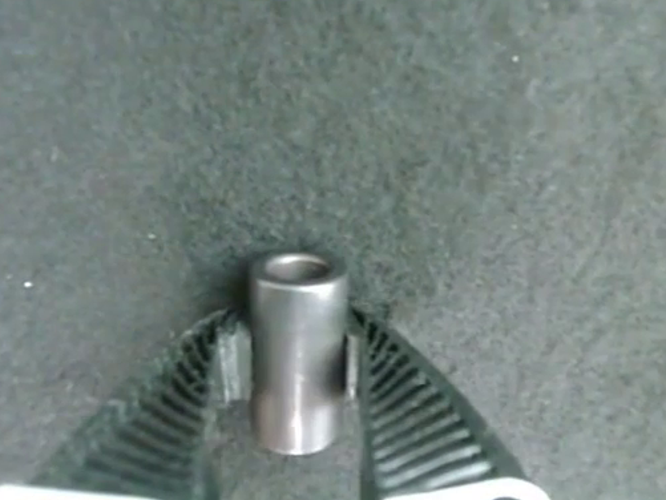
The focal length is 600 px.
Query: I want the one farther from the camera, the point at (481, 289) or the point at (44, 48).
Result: point at (481, 289)
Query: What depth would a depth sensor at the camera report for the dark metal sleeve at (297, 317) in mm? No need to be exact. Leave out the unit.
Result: 111
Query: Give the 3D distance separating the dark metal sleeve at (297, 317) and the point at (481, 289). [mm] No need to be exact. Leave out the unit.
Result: 45
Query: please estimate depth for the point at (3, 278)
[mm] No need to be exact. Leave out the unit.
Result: 126
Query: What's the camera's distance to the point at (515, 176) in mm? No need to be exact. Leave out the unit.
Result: 127
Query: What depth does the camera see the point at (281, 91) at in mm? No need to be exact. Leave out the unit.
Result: 116
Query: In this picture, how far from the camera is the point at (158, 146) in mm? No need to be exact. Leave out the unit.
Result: 118
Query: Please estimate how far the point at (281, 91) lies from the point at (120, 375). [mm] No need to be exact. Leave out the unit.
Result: 73
